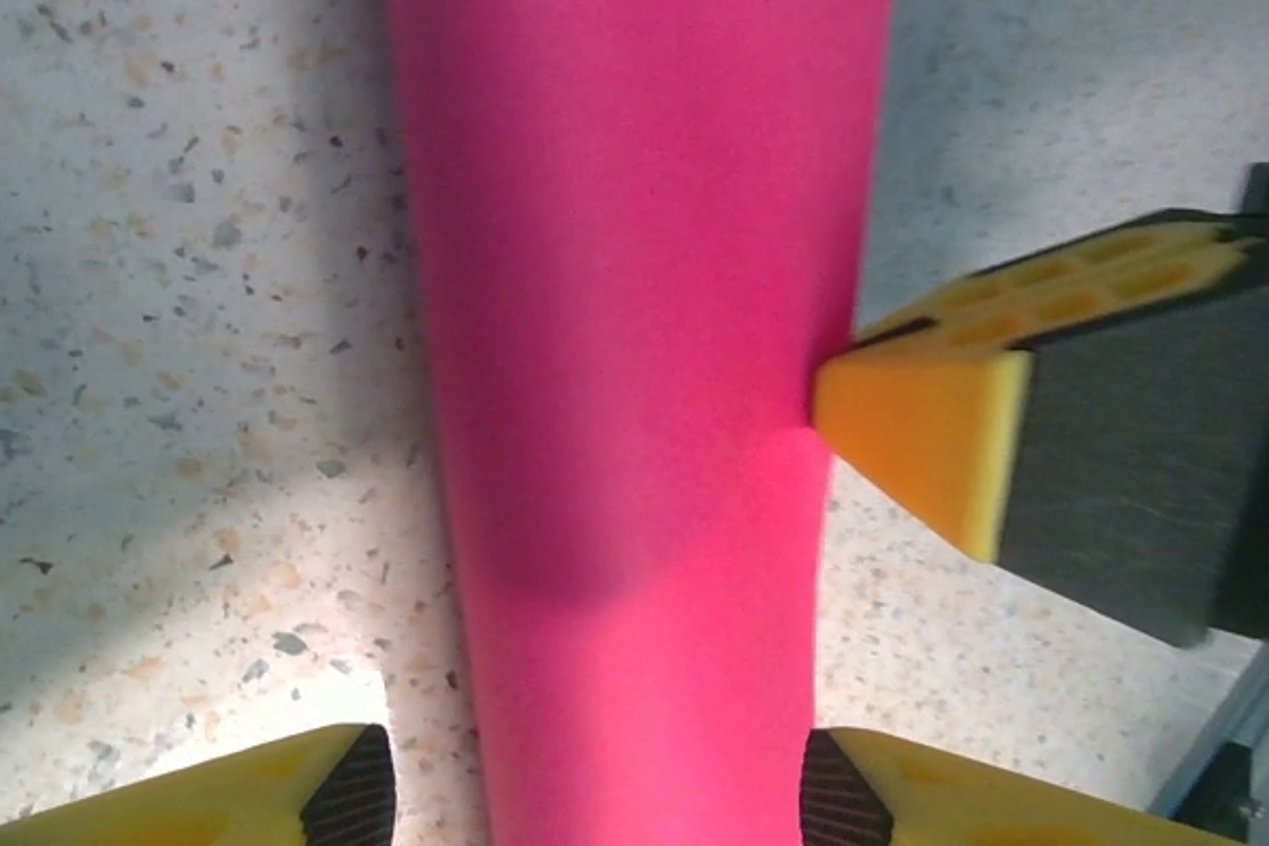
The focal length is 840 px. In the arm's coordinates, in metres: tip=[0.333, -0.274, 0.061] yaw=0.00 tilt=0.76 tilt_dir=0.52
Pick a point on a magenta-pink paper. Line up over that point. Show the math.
Magenta-pink paper: at (639, 124)
Spot straight below the gripper: (397, 643)
Offset right in the picture ≈ 0.025 m
Offset up in the picture ≈ 0.077 m
Picture right, in the arm's axes = (cos(yaw), sin(yaw)) = (cos(0.00), sin(0.00)) = (1.000, 0.000)
Picture up, in the arm's axes = (-sin(yaw), cos(yaw)) = (0.000, 1.000)
Move = offset right * picture right + offset up * picture up = 0.025 * (1.000, 0.000) + 0.077 * (0.000, 1.000) = (0.025, 0.077) m
New position = tip + move = (0.333, -0.274) + (0.025, 0.077) = (0.358, -0.197) m
Distance to move = sqrt(0.025^2 + 0.077^2) = 0.081 m
Lined up before the move (within 0.02 m)? 0.081 >= 0.02, so no
